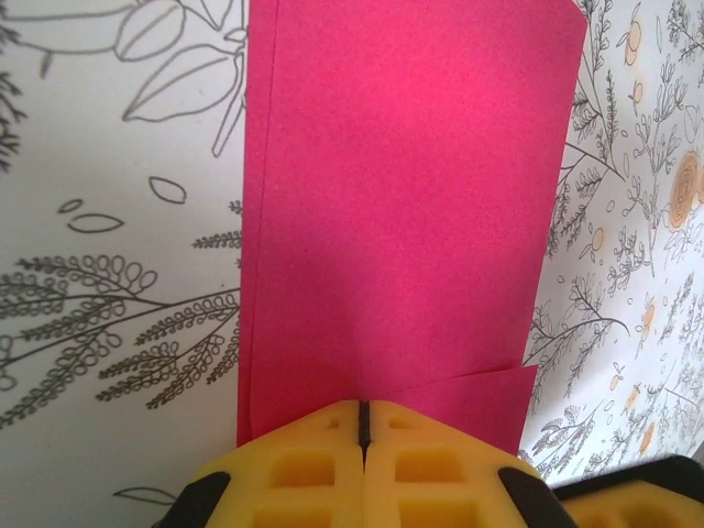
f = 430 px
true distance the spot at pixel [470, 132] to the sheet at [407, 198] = 2.4 centimeters
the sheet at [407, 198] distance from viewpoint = 9.3 centimeters
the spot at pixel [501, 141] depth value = 10.9 centimeters
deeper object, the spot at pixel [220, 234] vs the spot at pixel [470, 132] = the spot at pixel [470, 132]
